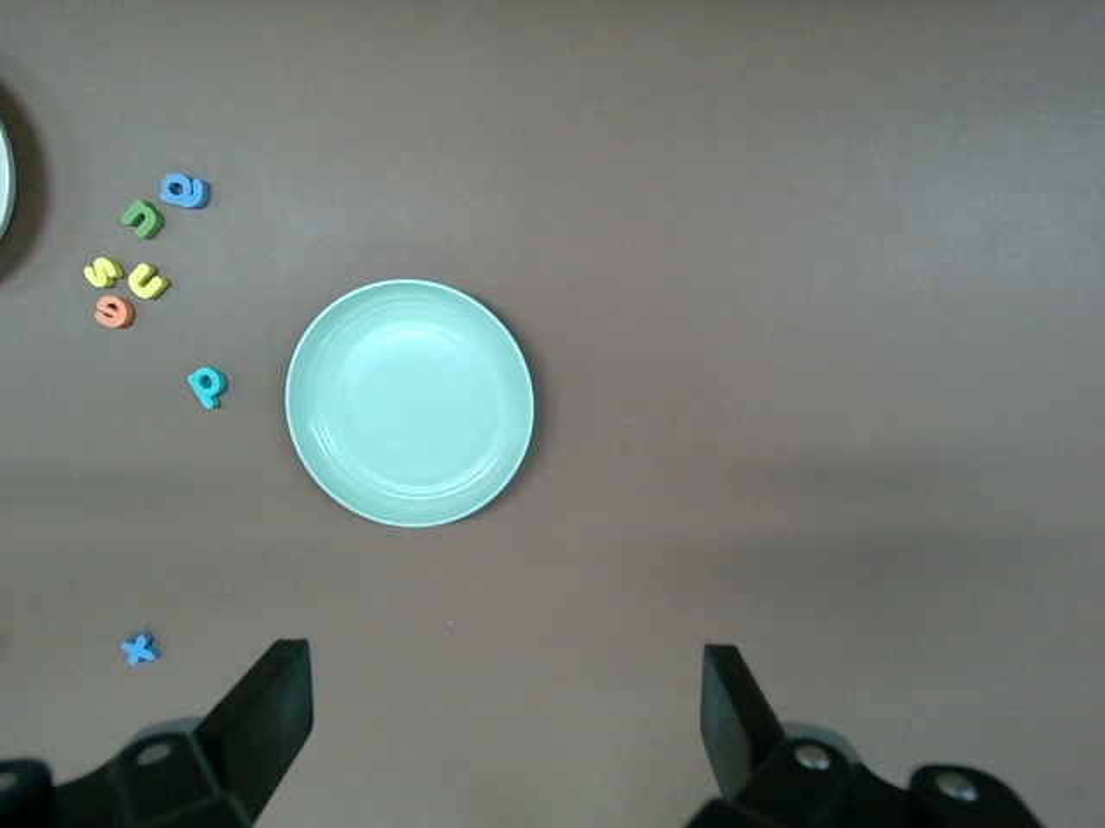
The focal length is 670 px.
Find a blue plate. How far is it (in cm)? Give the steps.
Location: (408, 392)
Endpoints: (285, 403), (532, 403)
Size in pixels = 532 - 285 = 247 px
True size ~ 19.8 cm
Distance = focal length * true size / size in pixels = 670 * 19.8 / 247 = 53.7 cm
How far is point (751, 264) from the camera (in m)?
0.529
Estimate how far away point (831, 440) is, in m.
0.547
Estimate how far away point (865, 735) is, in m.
0.582
